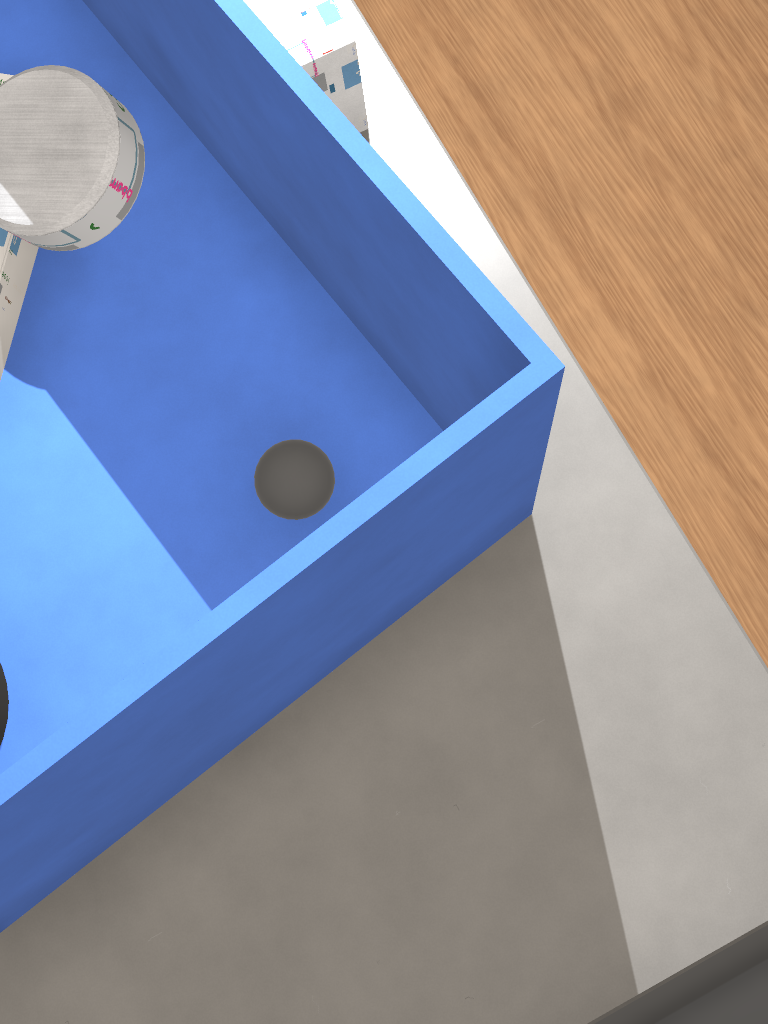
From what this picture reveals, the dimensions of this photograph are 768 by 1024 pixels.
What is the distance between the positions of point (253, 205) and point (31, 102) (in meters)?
0.12

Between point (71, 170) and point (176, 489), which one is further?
point (176, 489)

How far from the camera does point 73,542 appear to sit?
2.051 ft

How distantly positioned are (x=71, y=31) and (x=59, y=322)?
175mm

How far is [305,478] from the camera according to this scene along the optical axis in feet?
1.92

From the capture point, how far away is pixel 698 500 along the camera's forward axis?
1.54m

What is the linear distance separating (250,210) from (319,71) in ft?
0.29

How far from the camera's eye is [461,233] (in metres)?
0.65

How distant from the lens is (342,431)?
2.062 ft

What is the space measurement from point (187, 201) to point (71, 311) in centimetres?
8.7

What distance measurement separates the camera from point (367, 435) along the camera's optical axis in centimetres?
62.7

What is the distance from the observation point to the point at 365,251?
1.649ft

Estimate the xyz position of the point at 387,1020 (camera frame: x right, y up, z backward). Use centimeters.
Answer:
(0.2, -23.6, -56.7)

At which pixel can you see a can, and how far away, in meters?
(65, 158), 0.586 meters

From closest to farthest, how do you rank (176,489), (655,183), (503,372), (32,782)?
(32,782)
(503,372)
(176,489)
(655,183)

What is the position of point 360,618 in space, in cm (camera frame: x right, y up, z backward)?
(-1.0, -4.7, -53.5)

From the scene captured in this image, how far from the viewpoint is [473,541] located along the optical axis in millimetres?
566

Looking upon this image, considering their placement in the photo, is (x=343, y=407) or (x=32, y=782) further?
(x=343, y=407)
